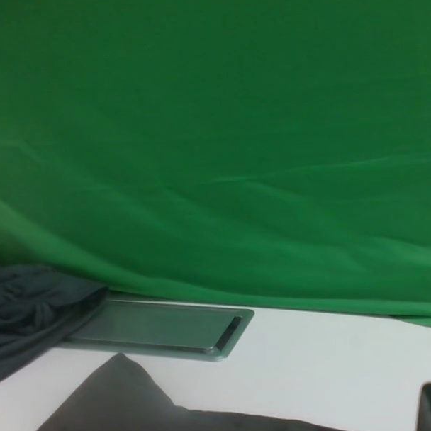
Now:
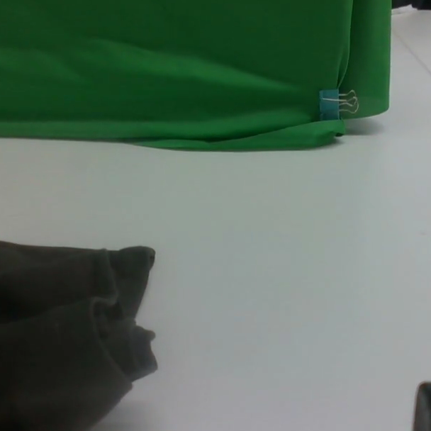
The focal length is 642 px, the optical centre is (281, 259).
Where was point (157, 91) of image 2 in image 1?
[426, 278]
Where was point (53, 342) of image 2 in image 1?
out of view
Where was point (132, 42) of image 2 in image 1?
[407, 239]
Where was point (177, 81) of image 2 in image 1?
out of view
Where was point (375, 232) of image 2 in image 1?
out of view
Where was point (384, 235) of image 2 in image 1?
out of view
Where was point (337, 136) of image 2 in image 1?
out of view
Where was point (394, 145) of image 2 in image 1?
out of view
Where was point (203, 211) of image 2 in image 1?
out of view
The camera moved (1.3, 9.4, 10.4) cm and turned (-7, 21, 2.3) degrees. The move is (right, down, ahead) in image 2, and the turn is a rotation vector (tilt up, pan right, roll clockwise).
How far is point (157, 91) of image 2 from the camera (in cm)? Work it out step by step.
In image 1: (426, 278)
Lens distortion: small
Corrected for the turn = (426, 278) rotated by (7, -21, -2.3) degrees = (187, 198)
Disparity in y = 198 - 91 = 107 px
Pixels from centre = 198 - 259 = -61 px
Depth = (focal length * move down - pixels from centre * move ahead) / disparity = (642 * 9.4 - (-61) * 10.4) / 107 = (6034.8 - (-634.4)) / 107 = 6669.2 / 107 = 62.3 cm
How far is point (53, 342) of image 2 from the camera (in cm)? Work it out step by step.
In image 1: out of view, so can't triangulate
Depth: about 29.2 cm
